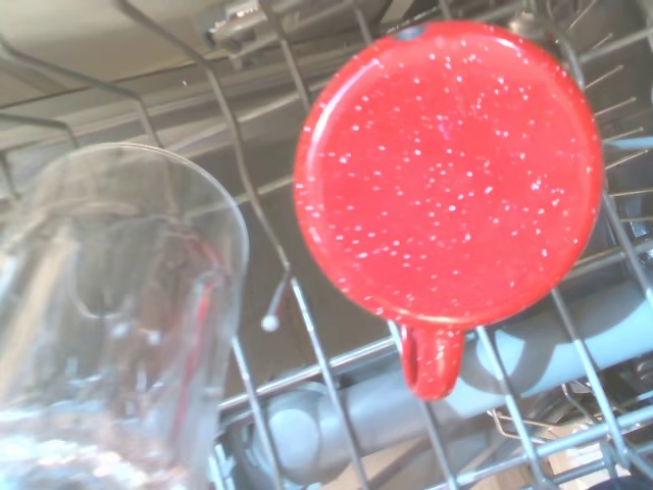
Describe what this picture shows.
A red enamel-style mug with white speckles sits upside down beside a clear glass on a metal dishwasher rack.
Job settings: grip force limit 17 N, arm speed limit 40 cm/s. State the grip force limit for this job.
17 N
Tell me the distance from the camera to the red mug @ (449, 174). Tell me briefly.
The depth at the red mug @ (449, 174) is 159 millimeters.
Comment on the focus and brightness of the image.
Bright, washed out and somewhat blurry.
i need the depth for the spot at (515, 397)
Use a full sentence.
The distance from the camera to the spot at (515, 397) comes out to 246 millimeters.
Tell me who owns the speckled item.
Can't tell from a photo.
